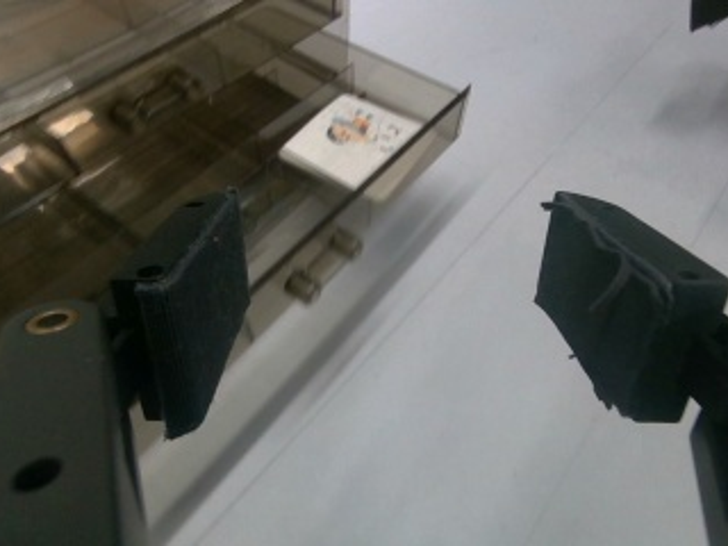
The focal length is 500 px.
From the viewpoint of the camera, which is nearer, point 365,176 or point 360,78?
point 365,176

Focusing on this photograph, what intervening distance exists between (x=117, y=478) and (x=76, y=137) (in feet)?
0.509

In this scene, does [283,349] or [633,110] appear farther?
[633,110]

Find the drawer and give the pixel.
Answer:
[415,126]

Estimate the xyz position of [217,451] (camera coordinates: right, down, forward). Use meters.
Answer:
(-0.058, 0.071, 0.195)

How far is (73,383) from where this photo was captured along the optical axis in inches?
2.43

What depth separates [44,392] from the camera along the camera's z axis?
0.060m

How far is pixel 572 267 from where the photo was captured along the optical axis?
97 millimetres

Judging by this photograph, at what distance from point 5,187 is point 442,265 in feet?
0.606

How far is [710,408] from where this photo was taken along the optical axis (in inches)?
2.75

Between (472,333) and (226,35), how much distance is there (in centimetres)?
16.7

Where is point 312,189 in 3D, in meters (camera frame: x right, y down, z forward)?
(-0.026, -0.042, 0.248)

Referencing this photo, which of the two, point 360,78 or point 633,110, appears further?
point 633,110

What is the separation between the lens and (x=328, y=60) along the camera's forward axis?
0.261 m

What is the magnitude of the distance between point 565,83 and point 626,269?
1.042 ft

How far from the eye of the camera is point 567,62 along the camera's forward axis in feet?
1.195

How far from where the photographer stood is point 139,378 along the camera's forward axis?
0.078 metres

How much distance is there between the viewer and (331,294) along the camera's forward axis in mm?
239
